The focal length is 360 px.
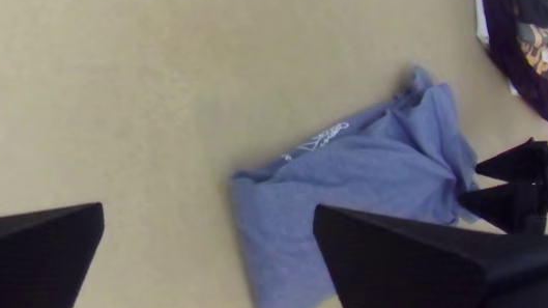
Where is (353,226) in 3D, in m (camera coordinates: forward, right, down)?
(0.091, 0.021, 0.019)

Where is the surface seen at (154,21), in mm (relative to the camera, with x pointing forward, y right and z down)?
(296, -106, -121)

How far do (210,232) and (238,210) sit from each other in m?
0.035

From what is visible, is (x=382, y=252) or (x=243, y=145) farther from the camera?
(x=243, y=145)

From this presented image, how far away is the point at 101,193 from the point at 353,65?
29.5 centimetres

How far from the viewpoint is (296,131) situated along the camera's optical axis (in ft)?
1.150

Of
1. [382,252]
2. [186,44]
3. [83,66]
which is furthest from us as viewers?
[186,44]

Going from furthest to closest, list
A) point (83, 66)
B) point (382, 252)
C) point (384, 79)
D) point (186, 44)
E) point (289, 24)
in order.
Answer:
point (384, 79) > point (289, 24) > point (186, 44) > point (83, 66) > point (382, 252)

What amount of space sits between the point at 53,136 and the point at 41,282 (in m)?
0.231

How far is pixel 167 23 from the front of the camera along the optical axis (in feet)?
0.988

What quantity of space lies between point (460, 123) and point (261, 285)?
36.9 cm

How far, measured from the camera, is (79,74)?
264 millimetres

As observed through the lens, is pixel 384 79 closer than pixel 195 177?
No

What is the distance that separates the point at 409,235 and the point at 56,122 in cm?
27.9

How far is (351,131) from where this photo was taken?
0.369 metres

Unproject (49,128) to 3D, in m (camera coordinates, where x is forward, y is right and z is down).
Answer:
(0.250, -0.183, -0.019)

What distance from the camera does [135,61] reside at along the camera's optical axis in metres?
0.286

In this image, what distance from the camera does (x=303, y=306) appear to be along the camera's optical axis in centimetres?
31.8

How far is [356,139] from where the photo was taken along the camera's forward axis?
1.124 feet

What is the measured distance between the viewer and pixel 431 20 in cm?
47.1

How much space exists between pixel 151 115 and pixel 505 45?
56.2 cm

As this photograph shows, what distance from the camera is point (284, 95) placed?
0.348m
